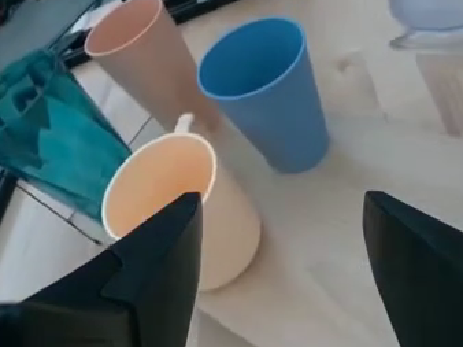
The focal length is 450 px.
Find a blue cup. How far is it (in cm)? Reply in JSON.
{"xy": [269, 92], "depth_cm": 27.9}
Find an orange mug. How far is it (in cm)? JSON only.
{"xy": [230, 229], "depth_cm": 28.5}
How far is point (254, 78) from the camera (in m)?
0.350
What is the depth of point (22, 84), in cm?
34.1
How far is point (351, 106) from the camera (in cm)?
43.9
